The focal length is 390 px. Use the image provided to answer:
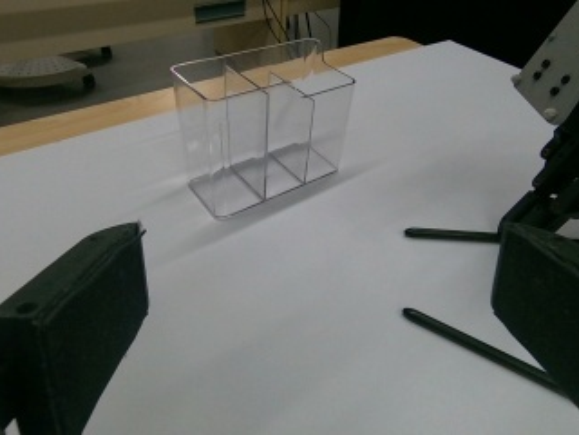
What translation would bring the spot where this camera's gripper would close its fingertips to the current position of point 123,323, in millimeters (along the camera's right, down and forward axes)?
(-41, 15, -33)

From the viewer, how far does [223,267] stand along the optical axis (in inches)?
10.68

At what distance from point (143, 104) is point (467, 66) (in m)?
0.45

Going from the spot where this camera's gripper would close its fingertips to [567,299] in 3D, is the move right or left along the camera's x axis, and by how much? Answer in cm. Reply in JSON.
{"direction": "right", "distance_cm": 4.5}

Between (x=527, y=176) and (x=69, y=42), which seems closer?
(x=527, y=176)

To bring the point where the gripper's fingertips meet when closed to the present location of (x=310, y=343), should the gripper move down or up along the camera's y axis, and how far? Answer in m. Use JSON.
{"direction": "down", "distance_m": 0.067}

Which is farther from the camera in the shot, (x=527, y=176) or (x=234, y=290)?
(x=527, y=176)

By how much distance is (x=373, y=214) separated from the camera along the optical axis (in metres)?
0.32

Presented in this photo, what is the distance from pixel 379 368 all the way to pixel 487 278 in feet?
0.37

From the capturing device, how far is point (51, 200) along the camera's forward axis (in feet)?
1.02

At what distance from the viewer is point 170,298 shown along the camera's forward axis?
0.821ft

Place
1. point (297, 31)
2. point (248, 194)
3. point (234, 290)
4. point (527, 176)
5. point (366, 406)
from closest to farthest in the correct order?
1. point (366, 406)
2. point (234, 290)
3. point (248, 194)
4. point (527, 176)
5. point (297, 31)

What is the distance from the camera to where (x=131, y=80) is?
1830mm

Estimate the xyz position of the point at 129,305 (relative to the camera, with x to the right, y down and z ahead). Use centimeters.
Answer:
(-3.4, 1.9, 8.2)

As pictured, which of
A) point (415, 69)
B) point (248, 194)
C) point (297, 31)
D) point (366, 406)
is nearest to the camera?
point (366, 406)

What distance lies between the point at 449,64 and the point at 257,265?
467mm

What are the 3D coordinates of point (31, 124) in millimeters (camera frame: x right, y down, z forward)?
(-285, -103, 424)

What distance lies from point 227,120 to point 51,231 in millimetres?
158

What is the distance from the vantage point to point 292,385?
214mm

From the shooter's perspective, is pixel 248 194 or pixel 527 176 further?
pixel 527 176

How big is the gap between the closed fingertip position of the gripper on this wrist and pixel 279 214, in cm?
20.2

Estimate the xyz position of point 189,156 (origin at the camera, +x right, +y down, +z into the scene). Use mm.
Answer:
(-78, -47, 302)

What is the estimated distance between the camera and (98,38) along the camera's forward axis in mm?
1288

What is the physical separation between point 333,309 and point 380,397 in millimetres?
59

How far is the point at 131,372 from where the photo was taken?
0.697ft

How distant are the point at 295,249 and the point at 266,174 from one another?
0.205ft

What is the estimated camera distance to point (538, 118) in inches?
18.18
